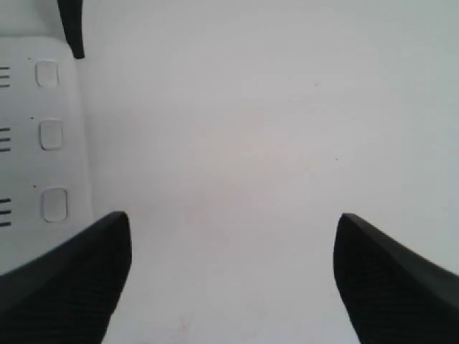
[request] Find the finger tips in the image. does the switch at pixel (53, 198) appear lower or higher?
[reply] Higher
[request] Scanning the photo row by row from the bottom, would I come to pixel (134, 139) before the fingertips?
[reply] No
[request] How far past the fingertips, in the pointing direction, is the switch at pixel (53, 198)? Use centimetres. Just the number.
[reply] 7.7
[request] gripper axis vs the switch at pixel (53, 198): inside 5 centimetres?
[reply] No
